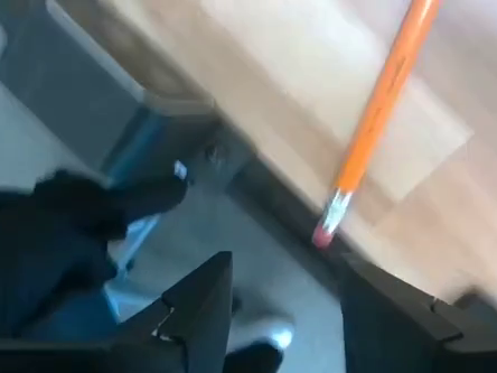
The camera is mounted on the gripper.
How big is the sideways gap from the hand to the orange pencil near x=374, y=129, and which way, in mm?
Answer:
32 right
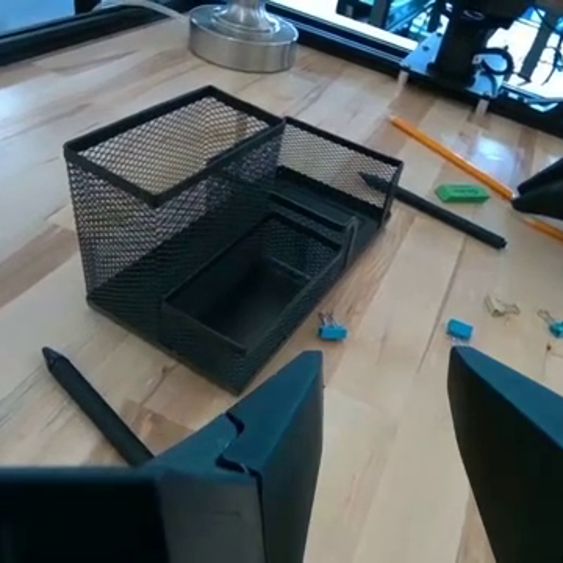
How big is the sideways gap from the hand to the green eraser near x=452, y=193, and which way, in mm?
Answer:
87 right
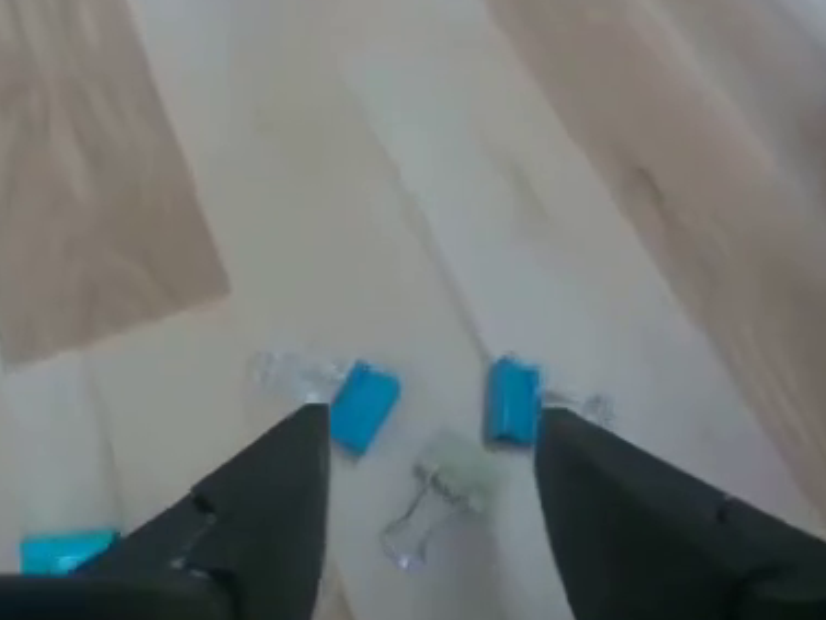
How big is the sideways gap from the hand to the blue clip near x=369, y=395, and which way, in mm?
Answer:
10 left
